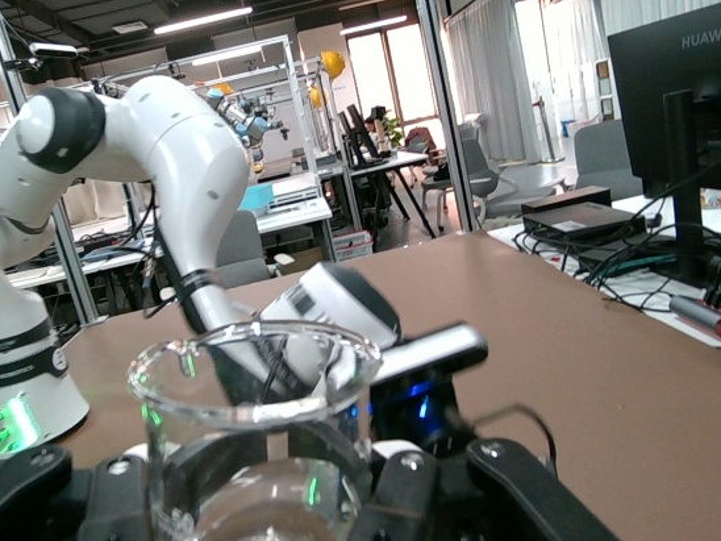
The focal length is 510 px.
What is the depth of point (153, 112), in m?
0.570
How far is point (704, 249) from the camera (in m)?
0.861
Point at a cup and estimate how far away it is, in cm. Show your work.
Position in the image: (255, 416)
Endpoints: (146, 431), (367, 431)
Span in pixels = 367 − 146 = 221 px
True span ≈ 4.7 cm
Depth = focal length × true span / span in pixels = 510 × 4.7 / 221 = 10.8 cm
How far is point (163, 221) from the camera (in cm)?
51.5
